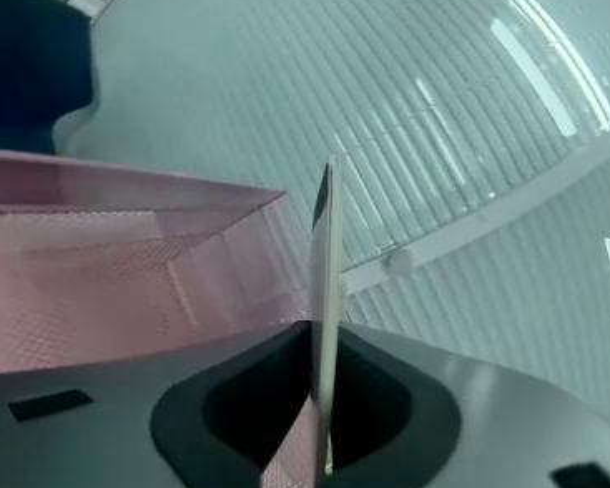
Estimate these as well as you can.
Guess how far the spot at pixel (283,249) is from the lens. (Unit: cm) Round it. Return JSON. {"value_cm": 40}
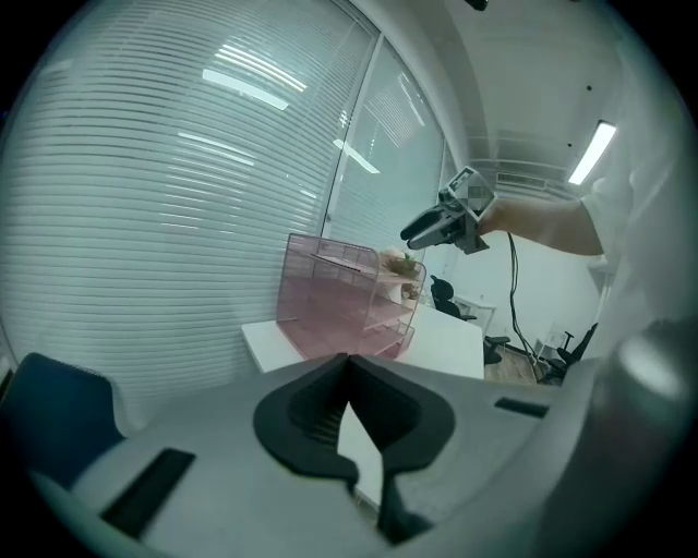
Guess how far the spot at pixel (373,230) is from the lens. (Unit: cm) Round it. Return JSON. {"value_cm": 77}
